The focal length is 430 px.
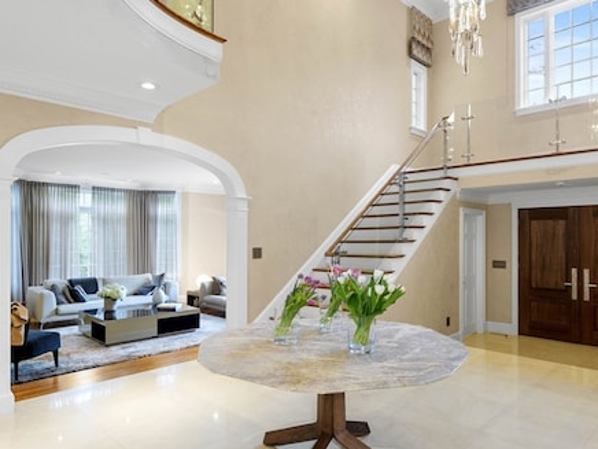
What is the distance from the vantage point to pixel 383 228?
6087 millimetres

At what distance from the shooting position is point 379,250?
578cm

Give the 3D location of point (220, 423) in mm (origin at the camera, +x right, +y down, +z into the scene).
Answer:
(-626, 1594, 3466)

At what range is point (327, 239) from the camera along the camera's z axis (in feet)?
21.0

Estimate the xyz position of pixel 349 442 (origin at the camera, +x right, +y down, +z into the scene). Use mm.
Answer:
(320, 1373, 2685)

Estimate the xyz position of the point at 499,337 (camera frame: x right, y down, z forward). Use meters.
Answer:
(3.22, 1.79, 6.70)

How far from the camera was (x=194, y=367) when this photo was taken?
5.01m

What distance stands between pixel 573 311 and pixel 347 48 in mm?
5341

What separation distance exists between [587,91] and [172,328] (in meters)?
7.75

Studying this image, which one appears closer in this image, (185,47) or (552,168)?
(185,47)

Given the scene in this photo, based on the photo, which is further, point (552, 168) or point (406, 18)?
point (406, 18)

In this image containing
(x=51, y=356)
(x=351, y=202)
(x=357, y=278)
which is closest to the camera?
(x=357, y=278)

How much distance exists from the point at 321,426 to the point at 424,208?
385cm

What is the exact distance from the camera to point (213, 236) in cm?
1042

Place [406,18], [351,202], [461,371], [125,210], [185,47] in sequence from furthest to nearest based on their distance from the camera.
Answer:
[125,210] > [406,18] > [351,202] > [461,371] > [185,47]

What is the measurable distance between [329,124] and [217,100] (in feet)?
6.57

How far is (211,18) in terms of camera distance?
3.80m

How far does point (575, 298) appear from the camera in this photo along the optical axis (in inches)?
245

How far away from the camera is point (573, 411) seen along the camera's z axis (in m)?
3.60

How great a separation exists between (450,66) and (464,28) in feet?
14.8

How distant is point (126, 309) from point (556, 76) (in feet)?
29.1

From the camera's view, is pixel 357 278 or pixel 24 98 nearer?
pixel 357 278

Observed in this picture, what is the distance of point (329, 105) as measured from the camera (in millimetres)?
6605
